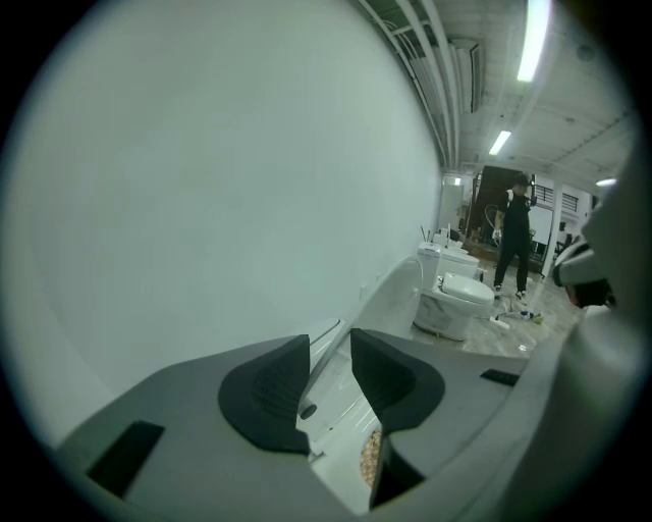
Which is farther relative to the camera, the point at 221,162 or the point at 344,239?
the point at 344,239

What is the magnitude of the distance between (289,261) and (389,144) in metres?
1.025

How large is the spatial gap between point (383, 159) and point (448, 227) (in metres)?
2.060

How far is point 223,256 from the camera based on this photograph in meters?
0.346

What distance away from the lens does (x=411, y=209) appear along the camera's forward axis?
57.62 inches

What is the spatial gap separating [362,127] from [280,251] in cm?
72.5

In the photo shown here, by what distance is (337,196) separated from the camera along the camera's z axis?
612mm

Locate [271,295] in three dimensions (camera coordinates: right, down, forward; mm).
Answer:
(-183, 119, 480)

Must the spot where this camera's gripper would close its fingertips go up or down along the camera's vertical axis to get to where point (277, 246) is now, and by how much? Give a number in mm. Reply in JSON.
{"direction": "up", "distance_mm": 92}

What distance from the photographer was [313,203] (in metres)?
0.526

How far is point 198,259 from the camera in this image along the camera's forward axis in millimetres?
301

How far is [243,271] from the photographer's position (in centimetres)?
39.6

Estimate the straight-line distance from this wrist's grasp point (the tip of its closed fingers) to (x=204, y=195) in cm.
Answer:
38.9

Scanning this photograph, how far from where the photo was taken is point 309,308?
637 millimetres

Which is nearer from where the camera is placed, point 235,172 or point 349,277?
point 235,172

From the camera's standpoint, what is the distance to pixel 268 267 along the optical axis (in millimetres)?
452

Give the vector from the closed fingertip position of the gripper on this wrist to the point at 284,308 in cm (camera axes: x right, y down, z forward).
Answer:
(-16.3, 12.6, 42.2)

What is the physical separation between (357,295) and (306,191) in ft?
2.293

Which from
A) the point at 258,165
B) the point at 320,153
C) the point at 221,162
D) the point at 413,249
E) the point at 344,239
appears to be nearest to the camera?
the point at 221,162

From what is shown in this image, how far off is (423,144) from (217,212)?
2378mm

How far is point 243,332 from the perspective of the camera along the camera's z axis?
16.78 inches

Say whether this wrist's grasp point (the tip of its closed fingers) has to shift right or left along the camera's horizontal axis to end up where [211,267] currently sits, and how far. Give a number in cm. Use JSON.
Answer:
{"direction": "left", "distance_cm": 29.5}

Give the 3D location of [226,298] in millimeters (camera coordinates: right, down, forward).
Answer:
(-276, 108, 371)

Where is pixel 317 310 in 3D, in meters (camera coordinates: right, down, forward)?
(-0.046, 0.236, 0.679)

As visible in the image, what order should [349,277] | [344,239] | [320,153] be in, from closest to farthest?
[320,153], [344,239], [349,277]

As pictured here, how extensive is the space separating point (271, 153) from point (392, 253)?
1189 millimetres

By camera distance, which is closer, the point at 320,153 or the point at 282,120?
the point at 282,120
